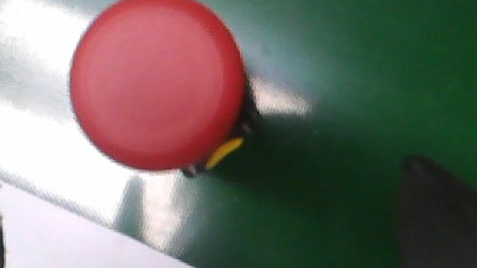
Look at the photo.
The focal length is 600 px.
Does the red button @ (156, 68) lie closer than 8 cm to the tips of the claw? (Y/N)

Y.

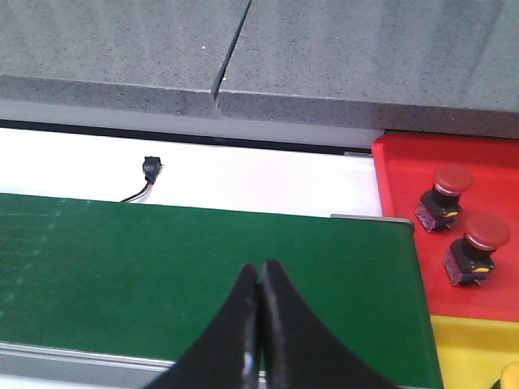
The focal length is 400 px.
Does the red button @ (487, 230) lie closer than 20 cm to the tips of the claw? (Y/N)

N.

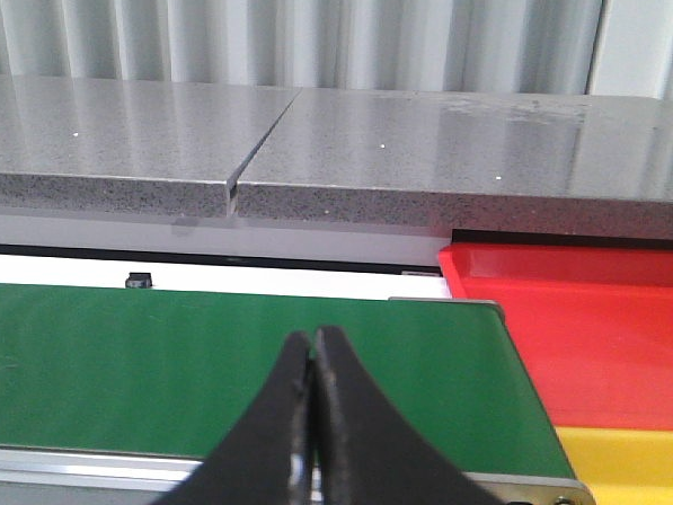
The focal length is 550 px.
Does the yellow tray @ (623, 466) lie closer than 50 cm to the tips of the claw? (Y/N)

Y.

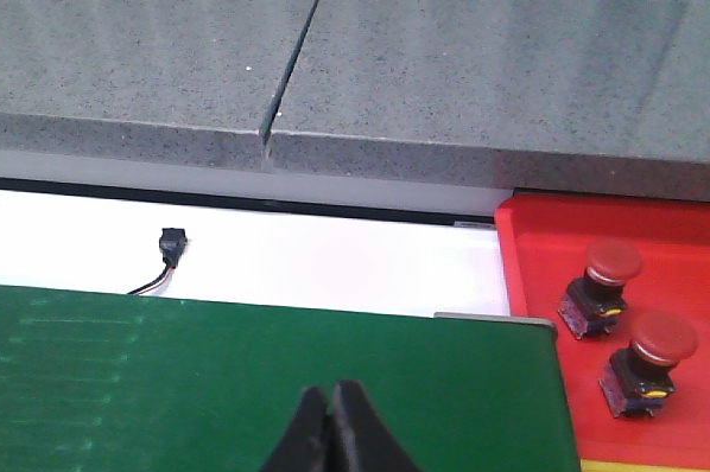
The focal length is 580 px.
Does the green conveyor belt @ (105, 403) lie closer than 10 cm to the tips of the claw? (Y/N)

N.

